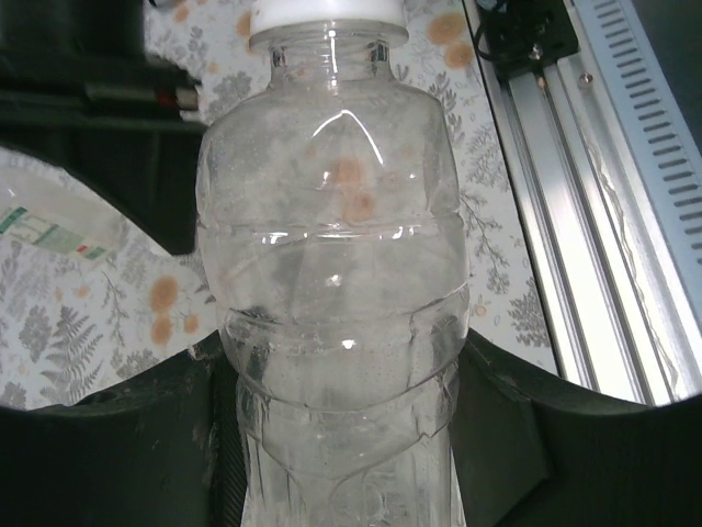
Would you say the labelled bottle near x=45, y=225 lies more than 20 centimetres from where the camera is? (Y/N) Y
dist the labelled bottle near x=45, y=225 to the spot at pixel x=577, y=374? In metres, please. Best guess: 0.512 metres.
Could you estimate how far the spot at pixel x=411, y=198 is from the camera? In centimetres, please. Roughly 7.9 centimetres from the viewpoint.
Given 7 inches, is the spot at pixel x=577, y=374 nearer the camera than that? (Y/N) N
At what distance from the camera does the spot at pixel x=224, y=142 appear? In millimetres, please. It's roughly 84 millimetres from the lens.
